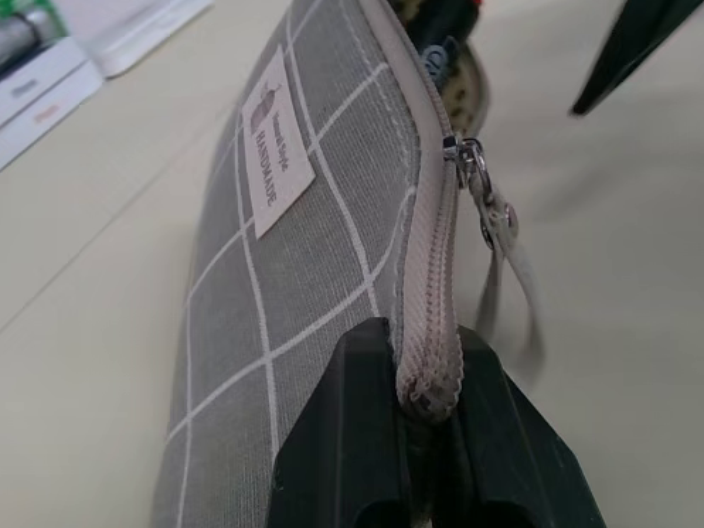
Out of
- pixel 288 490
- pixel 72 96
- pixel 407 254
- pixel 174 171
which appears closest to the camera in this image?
pixel 288 490

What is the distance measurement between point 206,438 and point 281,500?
84 millimetres

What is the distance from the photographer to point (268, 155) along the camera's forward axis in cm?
16.2

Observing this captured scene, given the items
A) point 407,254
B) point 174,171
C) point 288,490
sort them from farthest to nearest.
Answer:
point 174,171 > point 407,254 > point 288,490

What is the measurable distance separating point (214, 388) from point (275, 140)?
2.81 inches

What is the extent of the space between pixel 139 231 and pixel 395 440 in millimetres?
252

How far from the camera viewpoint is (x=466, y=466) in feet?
0.200

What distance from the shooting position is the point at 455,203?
9.8cm

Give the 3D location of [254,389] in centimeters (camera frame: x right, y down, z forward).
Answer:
(-2.3, 2.9, 12.8)

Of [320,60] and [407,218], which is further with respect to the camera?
[320,60]

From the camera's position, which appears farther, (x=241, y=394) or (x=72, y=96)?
(x=72, y=96)

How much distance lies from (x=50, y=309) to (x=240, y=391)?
0.169m

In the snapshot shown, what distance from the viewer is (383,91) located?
0.120 m

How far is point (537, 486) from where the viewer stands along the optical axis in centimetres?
5.9

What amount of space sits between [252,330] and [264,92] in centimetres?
8.5

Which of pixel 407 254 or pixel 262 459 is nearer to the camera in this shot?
pixel 407 254

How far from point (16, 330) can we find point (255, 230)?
0.550 feet

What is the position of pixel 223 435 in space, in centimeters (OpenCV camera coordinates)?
(-3.1, 4.1, 13.1)

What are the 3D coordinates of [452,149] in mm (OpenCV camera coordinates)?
(18, -21, 103)

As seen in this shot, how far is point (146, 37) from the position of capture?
0.570m

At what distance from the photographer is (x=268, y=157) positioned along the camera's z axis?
161mm

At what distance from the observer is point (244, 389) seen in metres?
0.132

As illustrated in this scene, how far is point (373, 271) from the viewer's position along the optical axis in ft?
0.347
